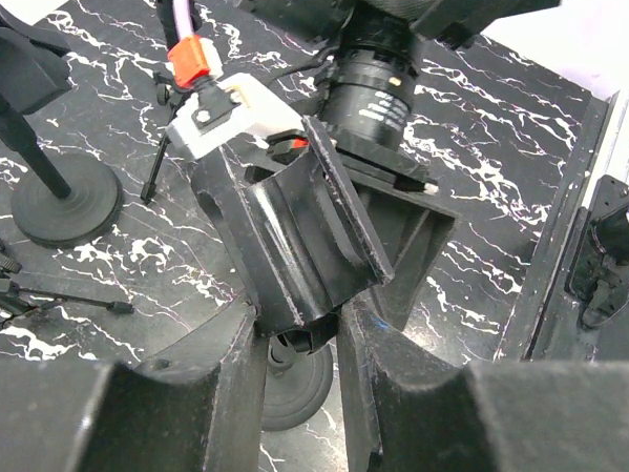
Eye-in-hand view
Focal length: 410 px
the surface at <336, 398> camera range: 40 centimeters
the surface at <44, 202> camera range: 42 centimeters
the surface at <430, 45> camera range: 63 centimeters
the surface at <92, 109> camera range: 49 centimeters
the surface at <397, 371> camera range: 7 centimeters
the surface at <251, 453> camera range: 9 centimeters
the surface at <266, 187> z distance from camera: 12 centimeters
